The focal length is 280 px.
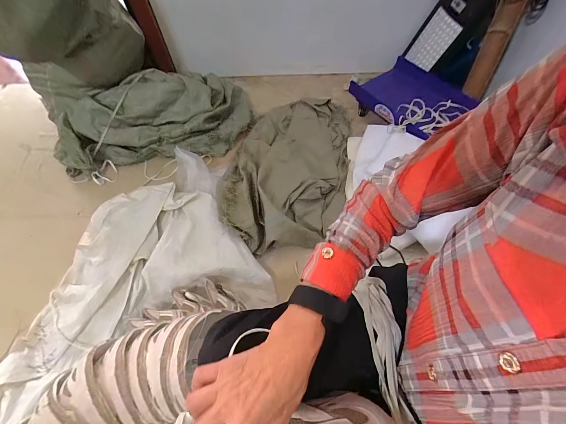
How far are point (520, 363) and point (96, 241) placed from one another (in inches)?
37.55

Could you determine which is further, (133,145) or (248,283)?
(133,145)

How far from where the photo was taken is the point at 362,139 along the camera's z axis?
1076 millimetres

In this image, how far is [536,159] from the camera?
17.4 cm

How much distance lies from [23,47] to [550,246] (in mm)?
1184

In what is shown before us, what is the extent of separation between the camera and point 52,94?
1092mm

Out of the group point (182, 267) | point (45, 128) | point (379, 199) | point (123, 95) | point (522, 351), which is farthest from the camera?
point (45, 128)

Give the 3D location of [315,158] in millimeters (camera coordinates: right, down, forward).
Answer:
(123, -203, 1051)

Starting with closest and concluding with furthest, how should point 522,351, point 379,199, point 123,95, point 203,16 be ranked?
point 522,351 → point 379,199 → point 203,16 → point 123,95

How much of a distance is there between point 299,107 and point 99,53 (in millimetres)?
728

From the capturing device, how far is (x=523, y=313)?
0.181 meters

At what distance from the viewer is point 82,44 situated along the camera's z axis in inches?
35.58

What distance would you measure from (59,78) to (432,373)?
55.07 inches

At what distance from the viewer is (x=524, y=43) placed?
3.525ft

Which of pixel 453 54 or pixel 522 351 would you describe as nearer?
pixel 522 351

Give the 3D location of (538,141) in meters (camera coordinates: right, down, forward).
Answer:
(0.166, -0.046, 0.179)

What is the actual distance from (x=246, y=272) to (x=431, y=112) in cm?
98.2

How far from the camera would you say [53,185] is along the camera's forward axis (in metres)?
1.017

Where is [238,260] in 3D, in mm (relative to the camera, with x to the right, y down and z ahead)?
(-129, 139, 798)

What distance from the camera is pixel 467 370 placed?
20.8 centimetres

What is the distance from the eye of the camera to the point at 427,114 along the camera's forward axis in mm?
1134

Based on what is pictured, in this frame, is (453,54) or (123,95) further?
(453,54)

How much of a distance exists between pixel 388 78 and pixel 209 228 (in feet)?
3.299
